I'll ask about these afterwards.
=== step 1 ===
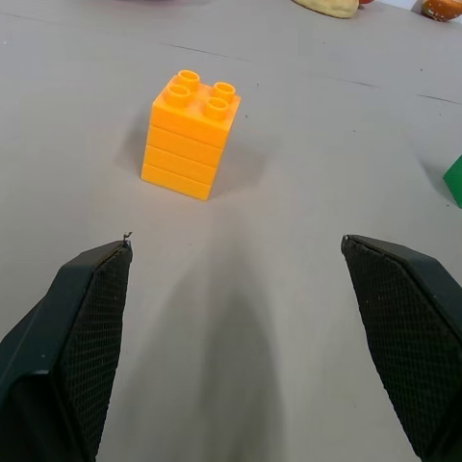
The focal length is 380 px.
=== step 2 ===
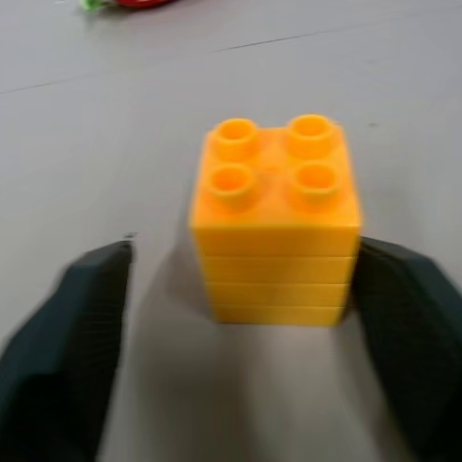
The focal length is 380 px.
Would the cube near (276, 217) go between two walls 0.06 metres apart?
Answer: Yes.
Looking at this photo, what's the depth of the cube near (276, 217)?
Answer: 0.073 metres.
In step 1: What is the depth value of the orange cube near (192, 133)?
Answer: 0.153 metres.
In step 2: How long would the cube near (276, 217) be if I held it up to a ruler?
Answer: 0.048 metres.
